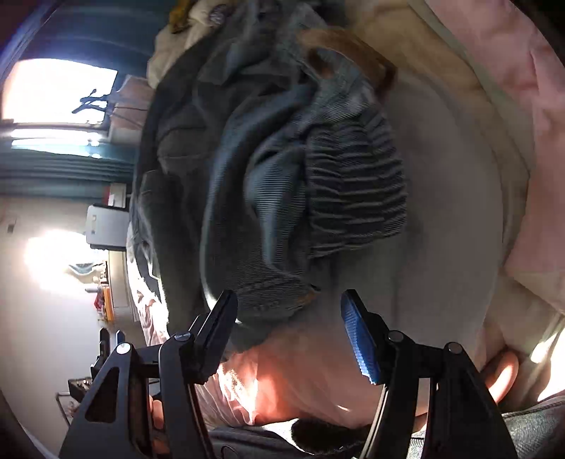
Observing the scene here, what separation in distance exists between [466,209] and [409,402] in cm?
11.3

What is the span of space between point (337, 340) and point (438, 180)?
143 millimetres

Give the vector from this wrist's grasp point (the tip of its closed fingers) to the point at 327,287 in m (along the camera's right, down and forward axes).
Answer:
(0.032, 0.004, 0.039)

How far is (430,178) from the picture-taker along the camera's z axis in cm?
11.2

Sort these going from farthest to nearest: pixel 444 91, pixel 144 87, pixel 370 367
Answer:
pixel 144 87 → pixel 444 91 → pixel 370 367

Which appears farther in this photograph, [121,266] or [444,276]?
[121,266]

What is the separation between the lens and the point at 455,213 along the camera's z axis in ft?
0.334

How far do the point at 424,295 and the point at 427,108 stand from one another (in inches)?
4.97

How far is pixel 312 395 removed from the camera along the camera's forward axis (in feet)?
0.572

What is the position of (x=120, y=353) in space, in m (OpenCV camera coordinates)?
(-0.059, 0.042, 0.052)

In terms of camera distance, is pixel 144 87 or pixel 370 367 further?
pixel 144 87

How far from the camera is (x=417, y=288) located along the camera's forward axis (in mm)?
121

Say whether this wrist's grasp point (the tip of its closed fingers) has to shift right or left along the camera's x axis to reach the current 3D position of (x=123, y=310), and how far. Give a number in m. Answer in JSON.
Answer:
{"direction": "left", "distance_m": 1.086}

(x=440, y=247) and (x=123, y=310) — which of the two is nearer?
(x=440, y=247)

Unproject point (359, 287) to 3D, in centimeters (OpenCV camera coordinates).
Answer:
(5.4, 3.8, 15.1)

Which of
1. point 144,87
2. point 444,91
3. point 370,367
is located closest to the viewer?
point 370,367

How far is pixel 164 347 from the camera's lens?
0.060 meters

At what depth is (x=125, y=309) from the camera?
1.083 m

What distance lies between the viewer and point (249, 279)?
14.0 cm

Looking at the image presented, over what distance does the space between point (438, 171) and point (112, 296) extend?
162.5cm

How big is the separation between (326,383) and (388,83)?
261 mm

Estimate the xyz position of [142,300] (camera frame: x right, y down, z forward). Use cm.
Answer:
(-47.8, 21.2, 57.8)

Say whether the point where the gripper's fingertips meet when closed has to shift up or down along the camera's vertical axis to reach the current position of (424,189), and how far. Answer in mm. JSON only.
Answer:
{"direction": "up", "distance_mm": 67}

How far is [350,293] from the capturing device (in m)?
0.101

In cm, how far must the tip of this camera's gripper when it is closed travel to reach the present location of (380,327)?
6.4

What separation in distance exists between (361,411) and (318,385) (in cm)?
5.0

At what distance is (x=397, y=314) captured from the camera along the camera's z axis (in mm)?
129
